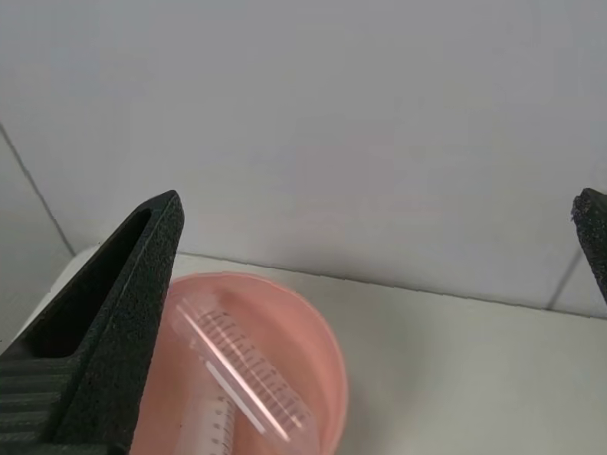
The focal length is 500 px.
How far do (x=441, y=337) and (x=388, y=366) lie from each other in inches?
1.82

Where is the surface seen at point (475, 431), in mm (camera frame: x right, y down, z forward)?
(112, 132, 313)

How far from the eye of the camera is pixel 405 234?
1.157ft

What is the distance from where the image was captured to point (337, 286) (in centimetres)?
39.7

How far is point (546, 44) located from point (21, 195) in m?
0.386

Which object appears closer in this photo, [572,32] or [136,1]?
[572,32]

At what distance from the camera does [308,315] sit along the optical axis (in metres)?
0.294

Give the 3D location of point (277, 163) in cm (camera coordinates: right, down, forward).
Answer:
(-1.6, -4.2, 32.7)

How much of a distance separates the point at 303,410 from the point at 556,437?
163mm

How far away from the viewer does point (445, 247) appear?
354 millimetres

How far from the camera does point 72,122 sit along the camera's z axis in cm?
33.6

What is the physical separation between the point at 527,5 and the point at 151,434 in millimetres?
319

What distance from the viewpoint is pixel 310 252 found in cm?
38.9

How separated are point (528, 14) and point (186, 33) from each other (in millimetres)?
176

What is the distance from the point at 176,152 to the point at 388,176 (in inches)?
5.58

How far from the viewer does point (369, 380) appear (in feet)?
1.121

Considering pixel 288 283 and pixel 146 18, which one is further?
pixel 288 283

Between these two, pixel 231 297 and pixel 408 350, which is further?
pixel 408 350

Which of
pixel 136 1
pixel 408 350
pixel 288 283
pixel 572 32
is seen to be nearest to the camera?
pixel 572 32

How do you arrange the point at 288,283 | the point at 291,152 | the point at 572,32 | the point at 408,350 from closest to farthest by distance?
the point at 572,32 < the point at 291,152 < the point at 408,350 < the point at 288,283

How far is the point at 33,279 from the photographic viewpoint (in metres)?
0.498

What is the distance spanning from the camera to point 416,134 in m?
0.288

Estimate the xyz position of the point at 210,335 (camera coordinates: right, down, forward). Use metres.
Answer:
(-0.061, 0.072, 0.334)
